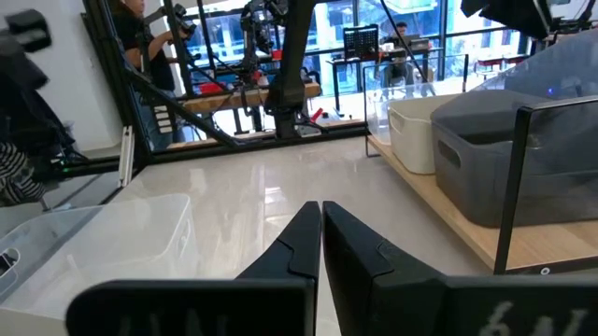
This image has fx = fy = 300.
> the surface at (267, 197) or the surface at (135, 241) nearer to camera
Answer in a sentence.
Of the surface at (267, 197) and the surface at (135, 241), the one in front from the camera's view is the surface at (135, 241).
> Let me know the depth of the surface at (242, 165). Answer in a sentence.
Seen from the camera, the surface at (242, 165) lies at a depth of 70.0 cm.
> Would you say the surface at (347, 63) or the surface at (319, 164) is farther from the camera? Answer in a sentence.
When the surface at (347, 63) and the surface at (319, 164) are compared by camera distance, the farther is the surface at (347, 63).
> depth of the surface at (308, 159)
Answer in a sentence.
Judging by eye, the surface at (308, 159) is 68.5 cm from the camera.
> Are the camera and the surface at (126, 278) less than 30 cm apart? (Y/N)
N
